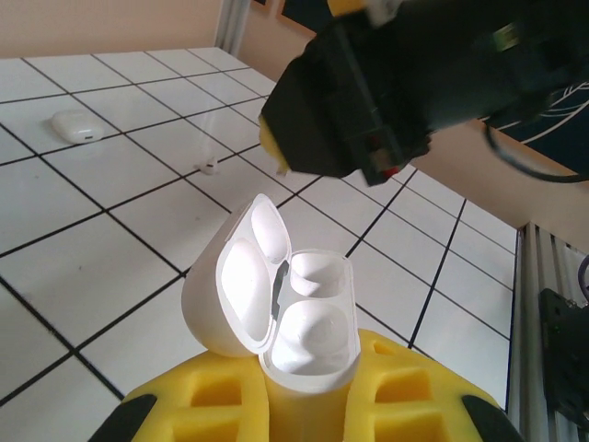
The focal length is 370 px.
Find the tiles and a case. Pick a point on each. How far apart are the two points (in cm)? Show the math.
Tiles: pixel (110, 230), depth ≈ 32.4 cm
Case: pixel (312, 340), depth ≈ 7.9 cm
Gap across the image ≈ 16.8 cm
Depth gap = 32.4 − 7.9 = 24.5 cm
Total distance = √(gap across the image² + depth gap²) = √(16.8² + 24.5²) = 29.7 cm
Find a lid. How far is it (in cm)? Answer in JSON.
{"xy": [230, 285], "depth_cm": 7.3}
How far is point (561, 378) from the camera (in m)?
0.37
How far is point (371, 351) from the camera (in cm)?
7.6
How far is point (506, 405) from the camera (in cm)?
33.3
